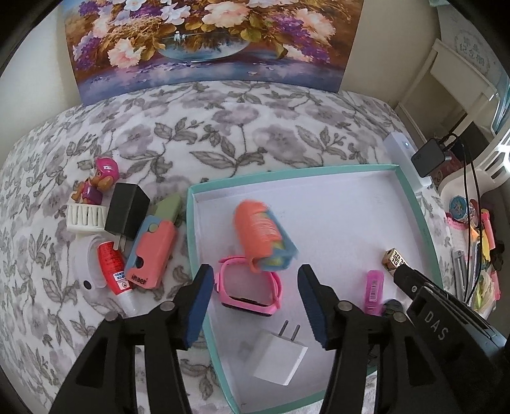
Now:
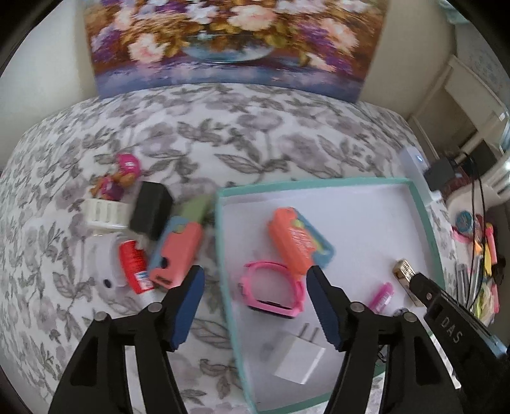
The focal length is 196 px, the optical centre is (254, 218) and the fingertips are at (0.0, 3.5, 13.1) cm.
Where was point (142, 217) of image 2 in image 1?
[116, 218]
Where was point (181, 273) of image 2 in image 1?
[155, 272]
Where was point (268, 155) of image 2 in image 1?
[243, 149]
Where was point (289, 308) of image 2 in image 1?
[265, 305]
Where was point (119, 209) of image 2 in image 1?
[97, 212]
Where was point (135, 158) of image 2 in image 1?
[113, 161]
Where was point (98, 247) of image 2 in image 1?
[78, 250]
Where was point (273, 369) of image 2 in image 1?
[253, 370]
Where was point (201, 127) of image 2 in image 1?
[177, 126]
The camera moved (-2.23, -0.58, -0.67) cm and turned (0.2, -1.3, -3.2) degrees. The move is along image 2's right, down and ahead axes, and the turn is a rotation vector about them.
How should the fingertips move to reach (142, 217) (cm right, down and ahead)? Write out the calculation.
Match in image 1: (116, 218)
Lens distortion: too large to triangulate
Depth by eye ≈ 16.6 cm
Right of the camera ≈ -10.7 cm
Down from the camera ≈ -0.2 cm
From the fingertips = (right, down, depth) − fingertips = (-10.7, -0.2, 16.6) − (0.0, 3.5, 13.1) = (-10.7, -3.7, 3.5) cm
Between the fingers? no
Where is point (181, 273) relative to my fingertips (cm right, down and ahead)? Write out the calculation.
Match in image 1: (155, 272)
Lens distortion: too large to triangulate
Depth by eye ≈ 16.9 cm
Right of the camera ≈ -6.7 cm
Down from the camera ≈ 5.1 cm
From the fingertips = (right, down, depth) − fingertips = (-6.7, 5.1, 16.9) − (0.0, 3.5, 13.1) = (-6.7, 1.6, 3.8) cm
Between the fingers? no
